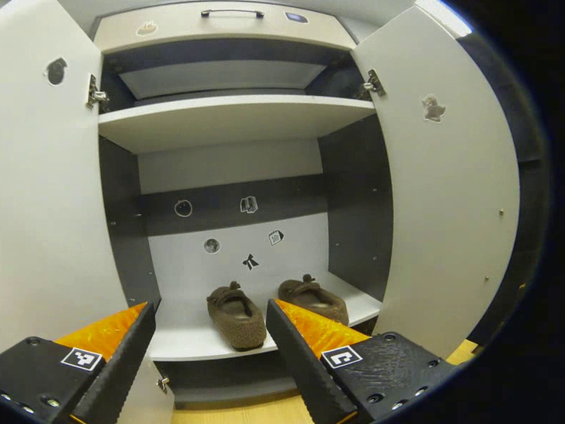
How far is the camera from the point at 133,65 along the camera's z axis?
0.285m

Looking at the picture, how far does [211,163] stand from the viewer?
0.546m

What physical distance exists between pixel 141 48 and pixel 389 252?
645 mm

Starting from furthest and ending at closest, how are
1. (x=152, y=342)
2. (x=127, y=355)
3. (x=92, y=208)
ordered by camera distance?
(x=152, y=342) → (x=92, y=208) → (x=127, y=355)

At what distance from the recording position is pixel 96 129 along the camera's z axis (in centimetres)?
21.3

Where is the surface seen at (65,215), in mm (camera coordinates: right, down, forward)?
(-213, 6, 150)

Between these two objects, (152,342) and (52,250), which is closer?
(52,250)

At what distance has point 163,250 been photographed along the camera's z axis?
0.511m

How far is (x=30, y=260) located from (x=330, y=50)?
0.611 metres

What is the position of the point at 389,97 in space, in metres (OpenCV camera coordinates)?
(0.215, -0.227, 0.337)

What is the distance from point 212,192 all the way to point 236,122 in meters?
0.235

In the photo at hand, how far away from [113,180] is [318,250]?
1.884 ft

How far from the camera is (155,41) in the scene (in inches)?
9.34

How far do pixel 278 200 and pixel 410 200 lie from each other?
1.165ft

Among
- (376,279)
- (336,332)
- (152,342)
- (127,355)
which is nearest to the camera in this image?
(127,355)

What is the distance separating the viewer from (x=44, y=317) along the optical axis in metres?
0.088

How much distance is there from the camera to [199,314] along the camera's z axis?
0.473 metres

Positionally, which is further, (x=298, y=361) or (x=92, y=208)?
(x=92, y=208)

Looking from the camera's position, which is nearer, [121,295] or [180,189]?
[121,295]

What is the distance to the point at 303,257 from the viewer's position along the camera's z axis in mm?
659

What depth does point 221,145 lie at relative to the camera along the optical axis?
0.553m

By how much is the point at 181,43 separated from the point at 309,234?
61.7cm

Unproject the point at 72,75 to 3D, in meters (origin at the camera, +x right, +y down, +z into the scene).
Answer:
(-0.230, -0.192, 0.132)
